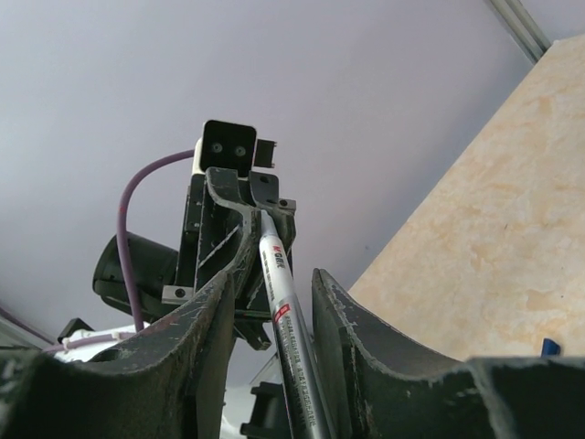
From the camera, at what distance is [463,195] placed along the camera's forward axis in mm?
672

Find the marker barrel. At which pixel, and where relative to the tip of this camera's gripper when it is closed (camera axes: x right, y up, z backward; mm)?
[284, 312], offset (5, -8, 24)

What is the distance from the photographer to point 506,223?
0.560 meters

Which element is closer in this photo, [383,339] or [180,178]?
[383,339]

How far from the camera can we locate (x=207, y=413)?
0.086m

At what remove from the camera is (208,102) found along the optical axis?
2.231ft

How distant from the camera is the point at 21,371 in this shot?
32 mm

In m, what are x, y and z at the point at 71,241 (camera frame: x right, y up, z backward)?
(-0.385, -0.039, -0.677)

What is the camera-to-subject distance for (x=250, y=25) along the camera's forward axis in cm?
66.8

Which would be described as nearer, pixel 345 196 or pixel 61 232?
pixel 61 232

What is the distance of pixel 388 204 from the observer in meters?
0.802

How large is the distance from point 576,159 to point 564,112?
11.3 cm

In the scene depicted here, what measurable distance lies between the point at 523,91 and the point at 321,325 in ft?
2.550

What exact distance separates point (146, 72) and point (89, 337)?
0.429 meters

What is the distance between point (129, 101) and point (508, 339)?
645 millimetres

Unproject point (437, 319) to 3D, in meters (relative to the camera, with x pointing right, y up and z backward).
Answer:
(0.200, -0.138, -0.548)

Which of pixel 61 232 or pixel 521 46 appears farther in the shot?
pixel 521 46

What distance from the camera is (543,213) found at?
520 millimetres
